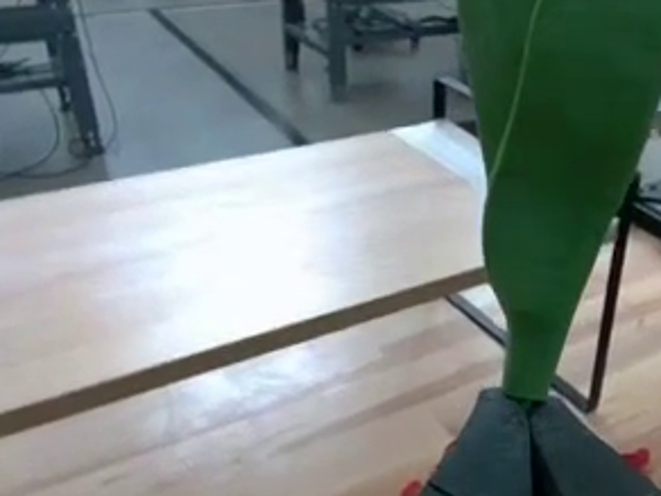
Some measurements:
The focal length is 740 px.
Q1. Which one is deeper in the image, the point at [413, 426] or the point at [229, 69]?
A1. the point at [229, 69]

Q2. Give an estimate of the distance between the point at [379, 204] and the point at [229, 69]. A rough figure will do. Don't use digits.
A2. one hundred fifty-two inches

Q3. How far back from the lens is the point at [379, 204]? A rough figure will do. Don't use digits.
A3. eighteen inches

Q4. what depth is the point at [347, 30] at
A rough figure will do. Don't use digits.
A4. one hundred forty-three inches

Q5. Guess how far the point at [467, 356] is from the lens. A rough figure will do. Don't use digits.
A5. twenty-two inches

Q6. Check which of the point at [98, 112] and the point at [327, 397] is farther from the camera.
A6. the point at [98, 112]

